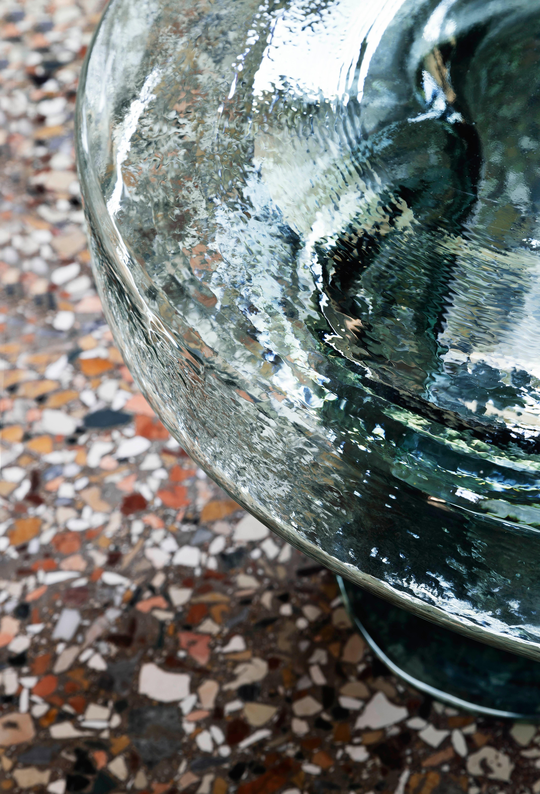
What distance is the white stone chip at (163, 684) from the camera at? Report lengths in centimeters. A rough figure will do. Depth: 49 centimeters.
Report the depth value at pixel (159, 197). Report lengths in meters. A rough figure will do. The camera is 0.34 meters from pixel (159, 197).
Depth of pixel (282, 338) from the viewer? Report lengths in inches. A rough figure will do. About 13 inches from the camera.
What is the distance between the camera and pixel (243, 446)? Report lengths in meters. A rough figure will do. 0.32 meters, roughly.
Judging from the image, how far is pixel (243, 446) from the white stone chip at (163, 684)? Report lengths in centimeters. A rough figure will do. That's roughly 20 centimeters.
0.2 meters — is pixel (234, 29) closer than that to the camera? no
